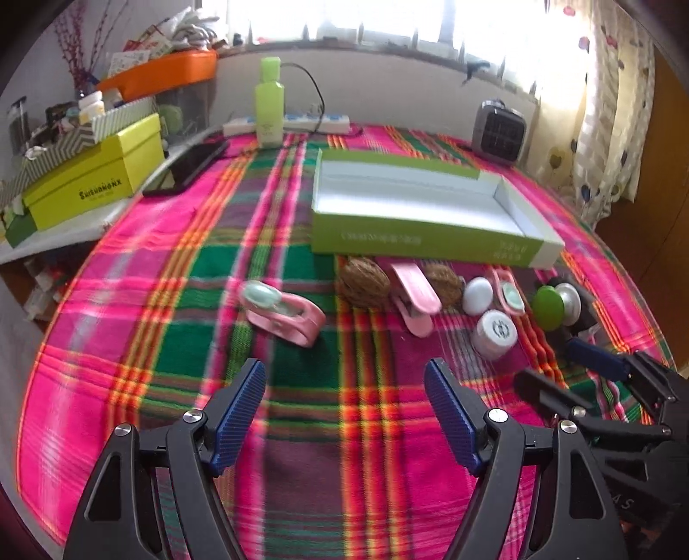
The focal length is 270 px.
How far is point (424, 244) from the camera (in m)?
0.192
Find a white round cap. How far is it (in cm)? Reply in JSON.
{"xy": [477, 298], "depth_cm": 15.9}
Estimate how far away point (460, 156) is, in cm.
43.7
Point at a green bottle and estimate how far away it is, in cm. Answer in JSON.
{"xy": [269, 92], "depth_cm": 30.6}
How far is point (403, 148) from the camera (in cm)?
41.1
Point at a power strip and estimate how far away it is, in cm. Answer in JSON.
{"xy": [302, 123], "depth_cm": 42.5}
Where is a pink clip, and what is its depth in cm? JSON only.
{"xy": [293, 318], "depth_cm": 13.7}
